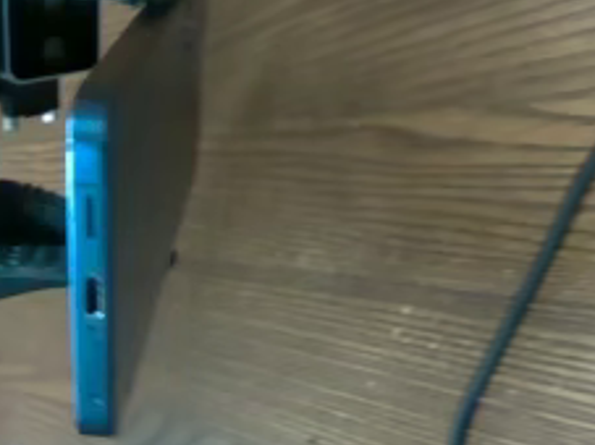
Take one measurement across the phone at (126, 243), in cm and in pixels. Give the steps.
Real span ≈ 8.9 cm
Edges: (119, 419), (137, 19)
Apparent span = √((137 − 119)² + (419 − 19)²) = 400 px
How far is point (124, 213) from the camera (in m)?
0.165
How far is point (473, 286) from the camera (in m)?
0.338
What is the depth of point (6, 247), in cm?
25.7
